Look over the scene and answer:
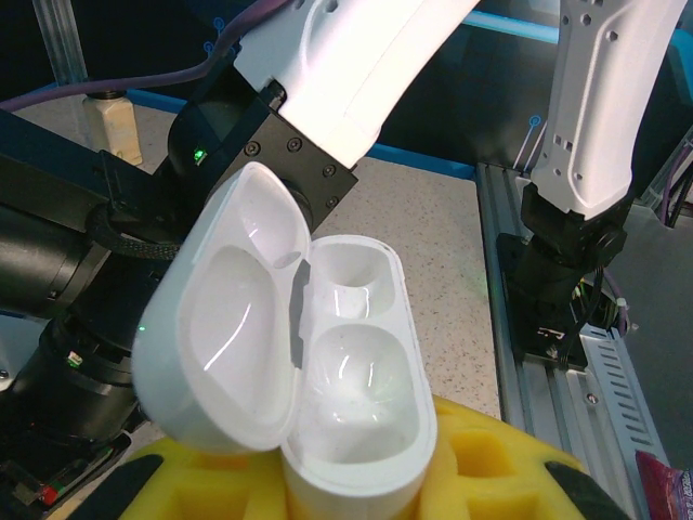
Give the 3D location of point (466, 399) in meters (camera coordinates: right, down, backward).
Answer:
(0.102, 0.119, -0.357)

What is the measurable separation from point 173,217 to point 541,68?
61.8cm

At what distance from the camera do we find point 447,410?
0.072 metres

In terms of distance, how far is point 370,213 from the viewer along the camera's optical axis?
1.799ft

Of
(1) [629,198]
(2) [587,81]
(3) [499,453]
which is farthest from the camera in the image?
(1) [629,198]

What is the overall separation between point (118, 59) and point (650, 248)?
90.2 cm

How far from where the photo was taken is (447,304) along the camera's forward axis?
1.447 feet

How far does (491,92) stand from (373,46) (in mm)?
556

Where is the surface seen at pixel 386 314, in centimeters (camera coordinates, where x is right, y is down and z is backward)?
(0.7, 0.9, -7.1)

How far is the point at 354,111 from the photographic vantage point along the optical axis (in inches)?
6.84

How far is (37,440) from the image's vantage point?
0.193 meters

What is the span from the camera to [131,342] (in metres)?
0.193

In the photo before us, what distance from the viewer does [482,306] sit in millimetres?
447

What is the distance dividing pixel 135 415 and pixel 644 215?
2.481 feet

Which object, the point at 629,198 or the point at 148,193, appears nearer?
the point at 148,193

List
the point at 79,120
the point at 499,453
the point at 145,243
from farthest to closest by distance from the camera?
the point at 79,120 → the point at 145,243 → the point at 499,453

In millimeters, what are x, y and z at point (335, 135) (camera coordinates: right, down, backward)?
(-5, -51, -175)

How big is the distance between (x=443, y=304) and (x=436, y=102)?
0.380 meters

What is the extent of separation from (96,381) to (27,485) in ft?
0.154

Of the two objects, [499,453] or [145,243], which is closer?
[499,453]

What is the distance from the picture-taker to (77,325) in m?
0.197

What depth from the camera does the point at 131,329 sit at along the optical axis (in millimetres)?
192

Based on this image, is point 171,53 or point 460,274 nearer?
point 460,274
